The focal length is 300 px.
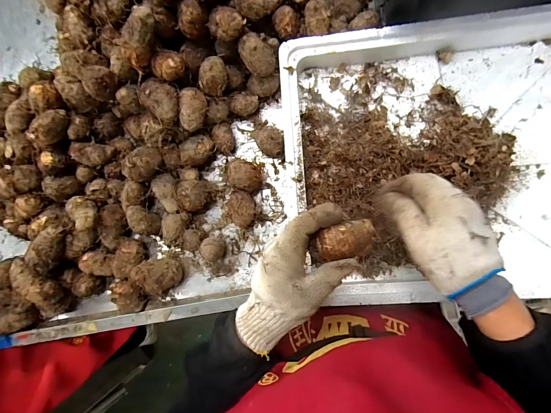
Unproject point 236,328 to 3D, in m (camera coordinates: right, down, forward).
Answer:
(-0.038, 0.121, 0.305)

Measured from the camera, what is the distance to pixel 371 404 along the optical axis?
0.658ft

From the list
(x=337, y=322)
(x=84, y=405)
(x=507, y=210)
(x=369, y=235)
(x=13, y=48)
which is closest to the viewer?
(x=369, y=235)

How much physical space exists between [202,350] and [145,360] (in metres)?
1.205

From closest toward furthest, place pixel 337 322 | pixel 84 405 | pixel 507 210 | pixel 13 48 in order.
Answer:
pixel 337 322, pixel 507 210, pixel 13 48, pixel 84 405

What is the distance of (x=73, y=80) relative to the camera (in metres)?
0.449

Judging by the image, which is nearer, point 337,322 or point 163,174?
point 337,322

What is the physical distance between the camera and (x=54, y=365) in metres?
0.582

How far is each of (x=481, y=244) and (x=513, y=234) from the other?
0.201 m

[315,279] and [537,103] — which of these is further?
[537,103]

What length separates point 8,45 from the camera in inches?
22.51

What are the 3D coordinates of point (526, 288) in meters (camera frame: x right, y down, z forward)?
(0.303, 0.099, 0.362)

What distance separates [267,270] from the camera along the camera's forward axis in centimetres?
28.6

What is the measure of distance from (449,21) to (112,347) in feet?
2.878

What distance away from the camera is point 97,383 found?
1070 mm

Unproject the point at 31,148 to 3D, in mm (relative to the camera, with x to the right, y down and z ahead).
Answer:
(-377, -91, 470)

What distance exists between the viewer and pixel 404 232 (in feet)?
0.964

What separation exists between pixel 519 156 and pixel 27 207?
734mm

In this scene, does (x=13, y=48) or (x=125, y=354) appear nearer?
(x=13, y=48)

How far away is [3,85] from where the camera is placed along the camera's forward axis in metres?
0.526

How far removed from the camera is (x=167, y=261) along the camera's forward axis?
0.465 metres

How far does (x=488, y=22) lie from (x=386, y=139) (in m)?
0.216

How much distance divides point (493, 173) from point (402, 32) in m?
0.234
